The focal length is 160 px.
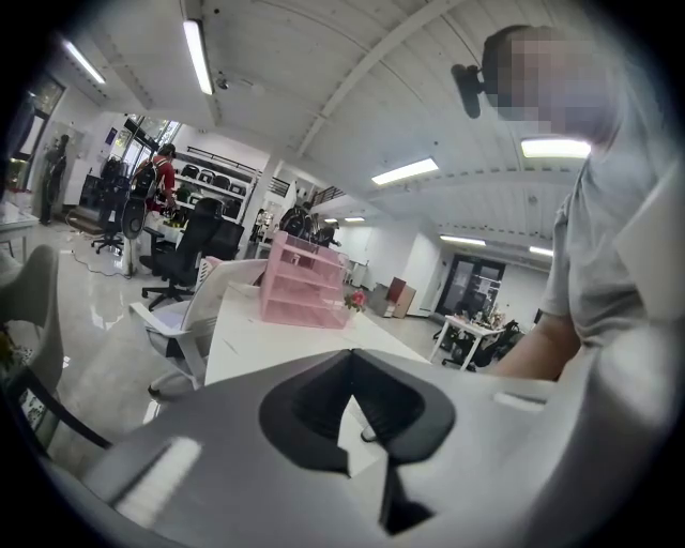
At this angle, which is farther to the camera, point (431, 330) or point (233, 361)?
point (431, 330)

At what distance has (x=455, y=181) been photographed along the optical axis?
2.07m

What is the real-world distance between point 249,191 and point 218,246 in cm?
129.1

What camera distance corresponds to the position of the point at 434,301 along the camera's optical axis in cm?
514.5

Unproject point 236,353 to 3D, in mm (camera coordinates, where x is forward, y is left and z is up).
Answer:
(288, 239, -178)

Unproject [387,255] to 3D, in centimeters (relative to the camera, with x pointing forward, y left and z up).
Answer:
(462.6, -121.9, 49.2)

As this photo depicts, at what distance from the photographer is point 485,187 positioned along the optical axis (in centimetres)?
177.2

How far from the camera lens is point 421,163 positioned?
1.68 metres

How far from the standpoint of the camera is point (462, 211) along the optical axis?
2918mm

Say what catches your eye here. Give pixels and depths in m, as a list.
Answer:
- organizer (302, 284): 0.521 m

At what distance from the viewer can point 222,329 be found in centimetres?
33.6

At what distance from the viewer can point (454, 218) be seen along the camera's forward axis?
3407 mm

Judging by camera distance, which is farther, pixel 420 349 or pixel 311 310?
pixel 420 349

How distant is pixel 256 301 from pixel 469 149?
269.3cm

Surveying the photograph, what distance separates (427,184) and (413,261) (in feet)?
6.94

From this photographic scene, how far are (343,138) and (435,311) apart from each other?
582.8 cm

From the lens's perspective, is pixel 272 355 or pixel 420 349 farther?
pixel 420 349

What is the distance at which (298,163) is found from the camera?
3060 mm
